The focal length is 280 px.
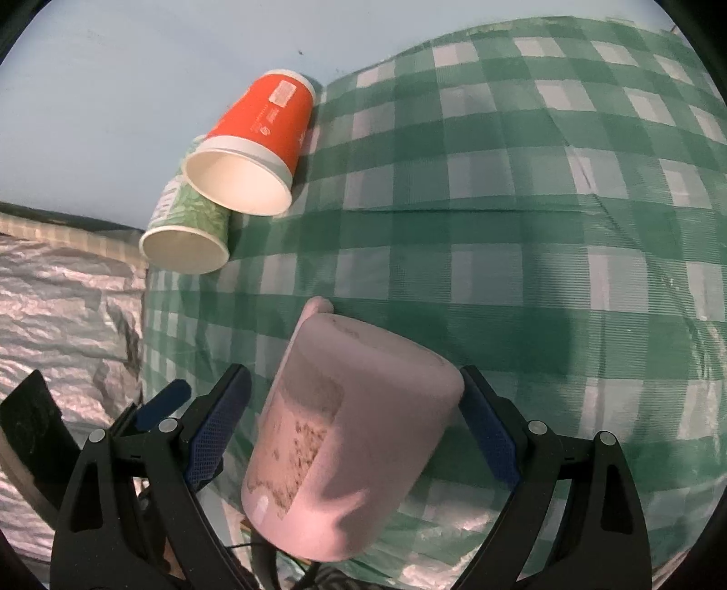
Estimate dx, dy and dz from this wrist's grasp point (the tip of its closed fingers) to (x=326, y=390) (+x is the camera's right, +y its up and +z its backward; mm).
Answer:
(-9, 7, 48)

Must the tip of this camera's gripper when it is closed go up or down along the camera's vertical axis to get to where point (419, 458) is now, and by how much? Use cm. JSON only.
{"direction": "down", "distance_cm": 2.1}

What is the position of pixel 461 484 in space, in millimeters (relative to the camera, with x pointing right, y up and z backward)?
(55, -96, -110)

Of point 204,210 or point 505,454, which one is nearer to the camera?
point 505,454

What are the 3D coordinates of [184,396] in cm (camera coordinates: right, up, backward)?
(-13.1, -7.9, -18.0)

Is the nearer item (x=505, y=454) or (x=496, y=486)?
(x=505, y=454)

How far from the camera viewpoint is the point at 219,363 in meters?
0.229

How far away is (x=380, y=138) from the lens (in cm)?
17.0

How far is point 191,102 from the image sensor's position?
20.7 cm

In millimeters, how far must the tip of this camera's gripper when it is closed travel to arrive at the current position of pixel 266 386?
95

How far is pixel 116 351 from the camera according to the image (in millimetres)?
453

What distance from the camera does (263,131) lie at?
154 millimetres

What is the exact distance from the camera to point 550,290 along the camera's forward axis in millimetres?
105

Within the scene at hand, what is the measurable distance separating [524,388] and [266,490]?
117 mm

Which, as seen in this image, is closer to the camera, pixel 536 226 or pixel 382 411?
pixel 382 411

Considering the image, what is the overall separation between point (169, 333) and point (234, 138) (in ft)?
0.918

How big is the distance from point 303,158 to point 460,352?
18.9 cm

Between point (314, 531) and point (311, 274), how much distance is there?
0.148 meters

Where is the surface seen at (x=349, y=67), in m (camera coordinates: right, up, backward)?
(-0.003, 0.206, -0.193)

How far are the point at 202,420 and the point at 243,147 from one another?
0.489ft

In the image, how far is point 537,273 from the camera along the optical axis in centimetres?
10.9

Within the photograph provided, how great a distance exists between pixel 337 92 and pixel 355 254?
0.162 m

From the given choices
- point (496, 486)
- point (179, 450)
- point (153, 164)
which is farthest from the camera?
point (153, 164)

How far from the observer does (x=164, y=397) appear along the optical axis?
167mm

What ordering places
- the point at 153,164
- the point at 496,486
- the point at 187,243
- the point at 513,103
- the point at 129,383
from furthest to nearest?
the point at 129,383 > the point at 153,164 > the point at 187,243 > the point at 513,103 > the point at 496,486

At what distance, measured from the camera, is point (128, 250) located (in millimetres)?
448

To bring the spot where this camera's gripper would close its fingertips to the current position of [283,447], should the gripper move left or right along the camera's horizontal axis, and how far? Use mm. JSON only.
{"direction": "left", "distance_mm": 25}
